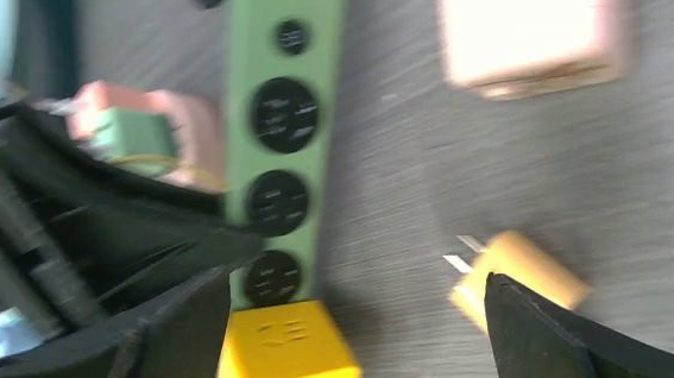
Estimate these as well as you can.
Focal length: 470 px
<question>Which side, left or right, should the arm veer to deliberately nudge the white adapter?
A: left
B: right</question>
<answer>B: right</answer>
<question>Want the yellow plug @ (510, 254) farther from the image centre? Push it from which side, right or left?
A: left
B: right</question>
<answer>A: left</answer>
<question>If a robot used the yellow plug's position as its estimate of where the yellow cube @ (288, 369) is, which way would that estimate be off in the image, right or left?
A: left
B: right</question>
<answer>B: right</answer>
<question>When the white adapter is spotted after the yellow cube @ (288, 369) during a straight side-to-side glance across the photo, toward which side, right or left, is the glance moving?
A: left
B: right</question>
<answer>B: right</answer>
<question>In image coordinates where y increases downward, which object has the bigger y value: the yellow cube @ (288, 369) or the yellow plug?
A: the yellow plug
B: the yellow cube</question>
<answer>B: the yellow cube</answer>
